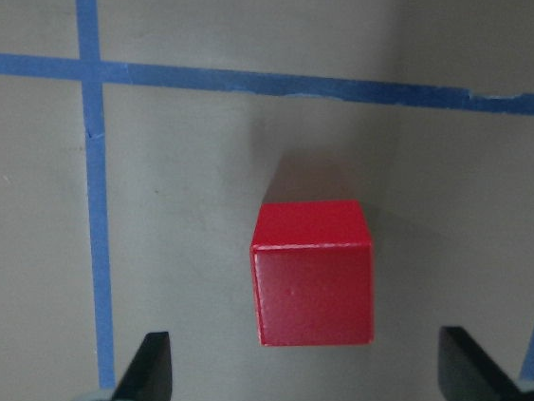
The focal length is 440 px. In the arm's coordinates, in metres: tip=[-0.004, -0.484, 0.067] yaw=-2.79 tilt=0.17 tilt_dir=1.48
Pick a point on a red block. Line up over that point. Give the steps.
Red block: at (312, 246)
Where the gripper would land: (301, 307)
Error right in the image ≈ 0.005 m
Error up in the image ≈ 0.027 m
Image right, in the arm's axes = (cos(yaw), sin(yaw)) = (cos(-2.79), sin(-2.79)) = (-0.939, -0.344)
Image up, in the arm's axes = (-sin(yaw), cos(yaw)) = (0.344, -0.939)
Move = error right × image right + error up × image up = 0.005 × (-0.939, -0.344) + 0.027 × (0.344, -0.939) = (0.005, -0.027) m
Goal = tip + move = (-0.004, -0.484) + (0.005, -0.027) = (0.001, -0.511) m
Distance to move = √(0.005² + (-0.027)²) = 0.027 m
Lined up before moving (within 0.02 m)? 0.027 ≥ 0.02, so no
